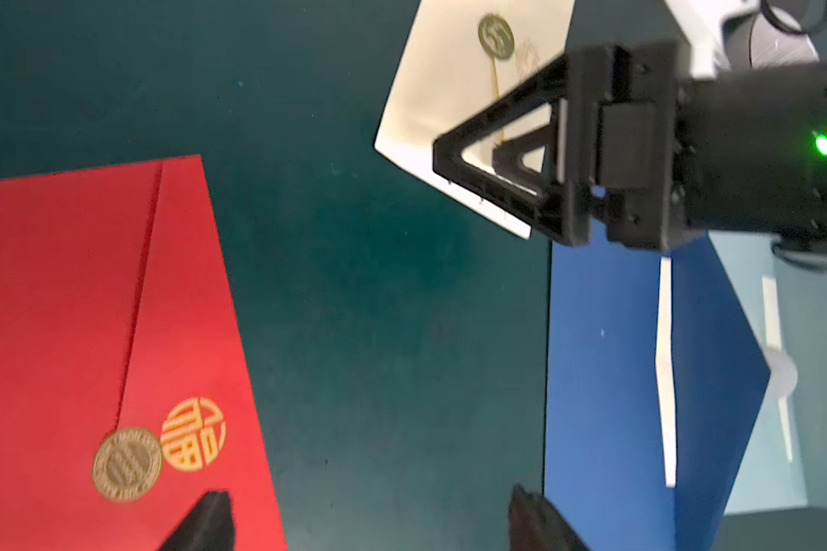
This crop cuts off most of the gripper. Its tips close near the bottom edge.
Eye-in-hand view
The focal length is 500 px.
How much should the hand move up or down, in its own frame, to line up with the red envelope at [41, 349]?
Down: 1.3 in

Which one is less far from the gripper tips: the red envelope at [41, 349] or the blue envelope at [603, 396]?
The red envelope

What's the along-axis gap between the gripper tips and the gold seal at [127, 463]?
2.9 in

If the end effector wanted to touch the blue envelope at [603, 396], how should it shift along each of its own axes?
Right: 5.5 in, down: 5.1 in, forward: 6.7 in

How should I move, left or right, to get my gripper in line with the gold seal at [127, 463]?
Left

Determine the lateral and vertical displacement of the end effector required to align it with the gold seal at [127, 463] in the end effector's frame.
Left: 3.8 in, down: 2.8 in

